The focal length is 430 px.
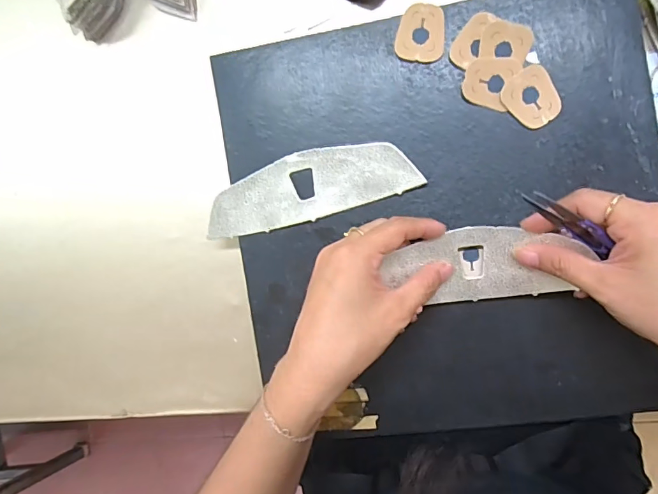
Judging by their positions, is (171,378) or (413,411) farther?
(171,378)

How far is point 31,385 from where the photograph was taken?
0.410 metres

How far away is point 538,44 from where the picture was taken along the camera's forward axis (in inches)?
11.47

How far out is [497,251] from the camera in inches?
11.65

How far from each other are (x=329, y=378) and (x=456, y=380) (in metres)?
0.116

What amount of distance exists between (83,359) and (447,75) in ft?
1.271

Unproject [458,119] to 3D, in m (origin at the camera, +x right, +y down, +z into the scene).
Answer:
(0.092, -0.090, 0.305)

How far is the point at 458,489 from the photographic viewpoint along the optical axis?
0.286m

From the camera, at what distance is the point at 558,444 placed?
32.7 cm

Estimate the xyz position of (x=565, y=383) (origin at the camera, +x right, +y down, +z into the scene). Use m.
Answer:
(0.170, 0.098, 0.304)

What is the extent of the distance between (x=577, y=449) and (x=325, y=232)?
0.254 m

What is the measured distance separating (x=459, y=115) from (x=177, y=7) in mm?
236

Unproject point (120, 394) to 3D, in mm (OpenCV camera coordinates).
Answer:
(-184, 130, 394)

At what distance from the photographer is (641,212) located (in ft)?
0.744

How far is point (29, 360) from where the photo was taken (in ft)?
1.351

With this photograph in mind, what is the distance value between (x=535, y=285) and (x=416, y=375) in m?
0.108

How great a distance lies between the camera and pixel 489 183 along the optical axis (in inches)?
11.97

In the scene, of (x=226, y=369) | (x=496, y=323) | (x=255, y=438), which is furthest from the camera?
(x=226, y=369)

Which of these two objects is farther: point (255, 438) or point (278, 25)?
point (278, 25)

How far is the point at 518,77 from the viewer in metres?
0.291

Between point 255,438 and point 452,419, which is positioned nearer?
point 255,438

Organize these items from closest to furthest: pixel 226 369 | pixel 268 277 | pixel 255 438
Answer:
pixel 255 438
pixel 268 277
pixel 226 369

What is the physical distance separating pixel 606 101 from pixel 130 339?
16.32 inches
